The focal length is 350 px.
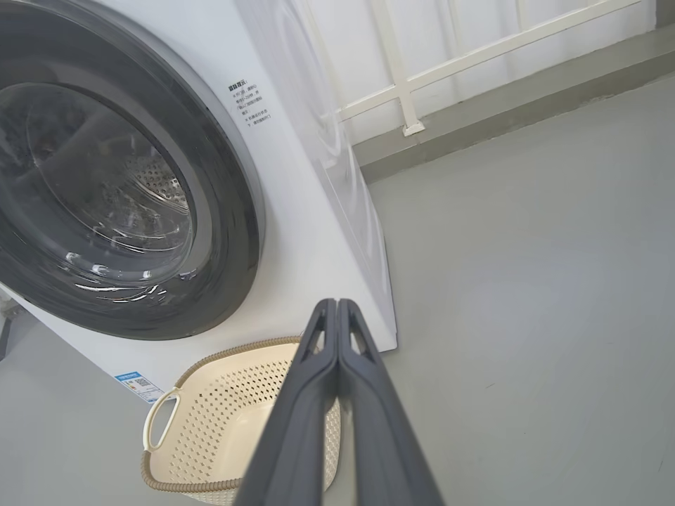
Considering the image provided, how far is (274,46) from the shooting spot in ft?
1.281

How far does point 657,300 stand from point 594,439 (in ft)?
0.792

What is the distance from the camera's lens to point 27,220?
1.561 ft

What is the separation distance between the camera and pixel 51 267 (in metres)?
0.488

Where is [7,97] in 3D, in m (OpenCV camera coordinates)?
(-0.386, -0.183, 0.368)

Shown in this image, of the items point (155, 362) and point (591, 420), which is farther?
point (155, 362)

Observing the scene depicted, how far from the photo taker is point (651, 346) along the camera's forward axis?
448mm

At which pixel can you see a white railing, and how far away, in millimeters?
(394, 70), 1041 millimeters

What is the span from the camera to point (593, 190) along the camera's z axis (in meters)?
0.734

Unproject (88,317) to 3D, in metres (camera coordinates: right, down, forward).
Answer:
(-0.390, 0.101, 0.516)

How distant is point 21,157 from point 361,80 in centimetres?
93.5

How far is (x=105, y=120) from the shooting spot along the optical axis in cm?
39.5

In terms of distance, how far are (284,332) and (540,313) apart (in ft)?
1.364

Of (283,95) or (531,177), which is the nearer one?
(283,95)

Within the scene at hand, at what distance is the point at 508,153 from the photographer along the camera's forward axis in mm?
1012

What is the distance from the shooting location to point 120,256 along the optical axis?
50.8cm

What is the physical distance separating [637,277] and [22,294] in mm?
956

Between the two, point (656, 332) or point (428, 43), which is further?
point (428, 43)
